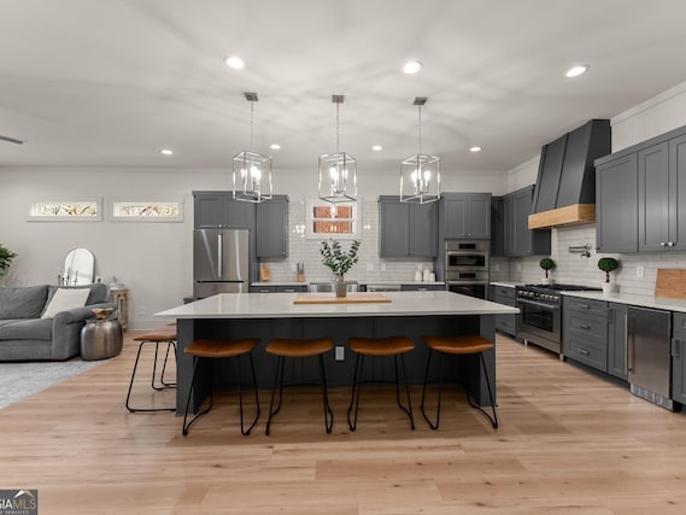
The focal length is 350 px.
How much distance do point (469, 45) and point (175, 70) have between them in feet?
8.26

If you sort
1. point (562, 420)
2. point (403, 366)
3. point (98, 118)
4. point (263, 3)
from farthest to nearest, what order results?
point (98, 118), point (403, 366), point (562, 420), point (263, 3)

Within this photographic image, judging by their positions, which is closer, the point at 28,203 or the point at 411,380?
the point at 411,380

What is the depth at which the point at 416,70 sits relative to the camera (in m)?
3.08

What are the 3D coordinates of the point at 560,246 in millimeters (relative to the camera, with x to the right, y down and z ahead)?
(3331, -166, 5281)

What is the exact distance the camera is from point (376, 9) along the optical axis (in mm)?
2345

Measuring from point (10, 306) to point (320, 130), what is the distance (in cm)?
493

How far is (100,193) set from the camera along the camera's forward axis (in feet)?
21.1

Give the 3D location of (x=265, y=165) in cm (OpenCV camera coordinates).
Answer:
(-132, -157, 596)

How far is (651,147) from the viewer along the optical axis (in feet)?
11.0

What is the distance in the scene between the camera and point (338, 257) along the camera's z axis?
3.37 meters

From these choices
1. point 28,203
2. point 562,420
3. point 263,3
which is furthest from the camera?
point 28,203

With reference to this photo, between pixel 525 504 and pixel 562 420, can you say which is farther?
pixel 562 420

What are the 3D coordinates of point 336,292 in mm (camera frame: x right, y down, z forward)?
(-57, 348, 3456)

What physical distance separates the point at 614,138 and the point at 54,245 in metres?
8.92

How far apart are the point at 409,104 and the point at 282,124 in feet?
5.17

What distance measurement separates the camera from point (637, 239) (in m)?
3.54

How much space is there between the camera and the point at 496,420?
2592 mm

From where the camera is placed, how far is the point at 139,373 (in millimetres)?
3989

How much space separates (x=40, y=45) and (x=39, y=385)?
126 inches

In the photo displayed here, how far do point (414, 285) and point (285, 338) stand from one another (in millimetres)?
3297

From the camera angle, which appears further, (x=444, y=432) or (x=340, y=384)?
(x=340, y=384)

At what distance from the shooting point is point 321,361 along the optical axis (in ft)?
8.80
